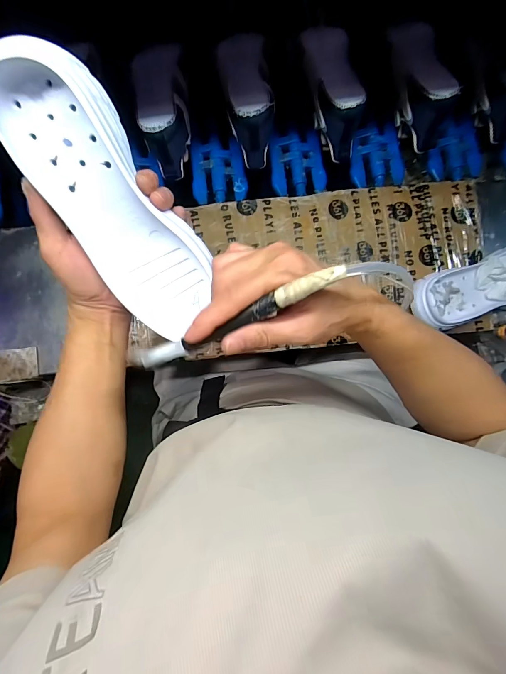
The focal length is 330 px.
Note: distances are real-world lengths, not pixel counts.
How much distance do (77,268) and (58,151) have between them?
95mm

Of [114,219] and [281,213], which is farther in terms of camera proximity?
[281,213]

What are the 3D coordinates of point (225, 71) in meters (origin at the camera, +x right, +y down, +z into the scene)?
(-0.042, -0.414, 0.515)

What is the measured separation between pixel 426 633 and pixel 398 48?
759mm

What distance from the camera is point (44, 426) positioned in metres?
0.331

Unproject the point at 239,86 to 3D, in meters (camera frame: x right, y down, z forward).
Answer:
(-0.021, -0.376, 0.496)

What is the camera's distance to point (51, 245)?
291mm

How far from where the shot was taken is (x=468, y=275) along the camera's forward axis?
51.6 cm

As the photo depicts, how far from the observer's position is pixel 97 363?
336 mm

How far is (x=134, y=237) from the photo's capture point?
0.303 meters

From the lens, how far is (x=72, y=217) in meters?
0.281

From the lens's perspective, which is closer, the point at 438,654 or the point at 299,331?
the point at 438,654

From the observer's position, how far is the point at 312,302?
24.3 cm

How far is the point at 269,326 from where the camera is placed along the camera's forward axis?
24.3 centimetres

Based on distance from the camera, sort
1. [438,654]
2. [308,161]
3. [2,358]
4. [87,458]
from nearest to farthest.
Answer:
[438,654] < [87,458] < [2,358] < [308,161]

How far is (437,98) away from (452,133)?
135mm

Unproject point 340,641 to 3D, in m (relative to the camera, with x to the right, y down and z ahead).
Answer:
(0.037, 0.131, 0.142)

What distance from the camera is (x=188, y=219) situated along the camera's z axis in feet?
1.734

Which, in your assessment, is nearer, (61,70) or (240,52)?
(61,70)

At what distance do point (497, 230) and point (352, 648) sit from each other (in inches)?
24.88

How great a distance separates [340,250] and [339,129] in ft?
0.599

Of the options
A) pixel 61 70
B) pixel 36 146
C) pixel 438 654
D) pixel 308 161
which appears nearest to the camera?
pixel 438 654

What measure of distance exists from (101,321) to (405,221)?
0.481 metres
